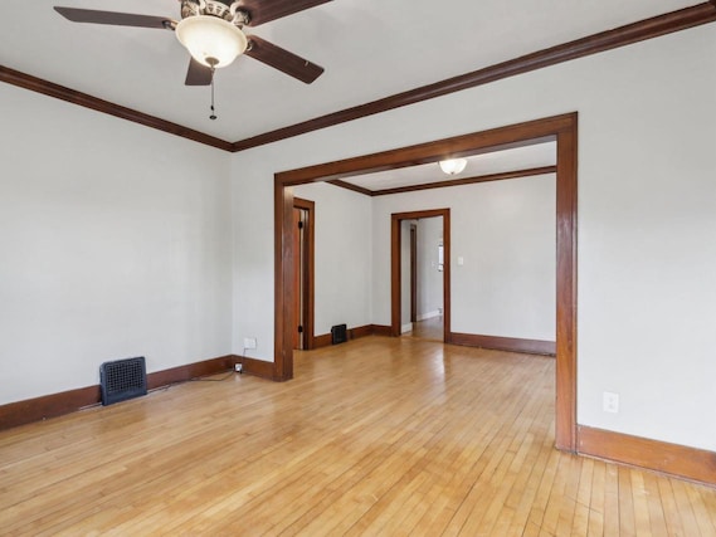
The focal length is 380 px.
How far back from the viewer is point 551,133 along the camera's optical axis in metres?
2.61

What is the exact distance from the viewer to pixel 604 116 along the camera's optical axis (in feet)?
8.01

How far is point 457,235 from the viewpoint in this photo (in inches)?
237

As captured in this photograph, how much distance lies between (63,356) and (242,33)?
288 cm

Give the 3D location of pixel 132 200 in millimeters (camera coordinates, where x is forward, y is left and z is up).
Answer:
(3472, 2122, 640)

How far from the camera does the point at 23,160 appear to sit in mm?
2790

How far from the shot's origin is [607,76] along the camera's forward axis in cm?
244

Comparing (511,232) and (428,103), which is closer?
(428,103)

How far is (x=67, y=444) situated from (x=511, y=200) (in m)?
5.67

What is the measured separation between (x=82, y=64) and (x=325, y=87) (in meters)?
1.76

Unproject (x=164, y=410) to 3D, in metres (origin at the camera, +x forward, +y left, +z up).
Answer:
(3.12, 1.63, -1.19)

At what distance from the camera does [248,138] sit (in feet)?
13.9

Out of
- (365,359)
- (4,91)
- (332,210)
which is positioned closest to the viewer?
(4,91)

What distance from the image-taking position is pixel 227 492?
198 centimetres

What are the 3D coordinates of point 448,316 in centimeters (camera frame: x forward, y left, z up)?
(603, -142, -75)

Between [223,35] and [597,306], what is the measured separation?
2620mm

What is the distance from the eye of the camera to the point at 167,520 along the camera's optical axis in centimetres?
175

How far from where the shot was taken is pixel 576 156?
251 centimetres

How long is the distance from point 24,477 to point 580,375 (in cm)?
339

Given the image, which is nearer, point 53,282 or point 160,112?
point 53,282

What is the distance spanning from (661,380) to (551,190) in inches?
142

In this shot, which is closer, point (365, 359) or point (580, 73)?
point (580, 73)

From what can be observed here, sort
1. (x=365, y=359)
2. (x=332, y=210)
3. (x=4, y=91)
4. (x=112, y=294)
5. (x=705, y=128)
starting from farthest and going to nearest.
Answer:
(x=332, y=210)
(x=365, y=359)
(x=112, y=294)
(x=4, y=91)
(x=705, y=128)
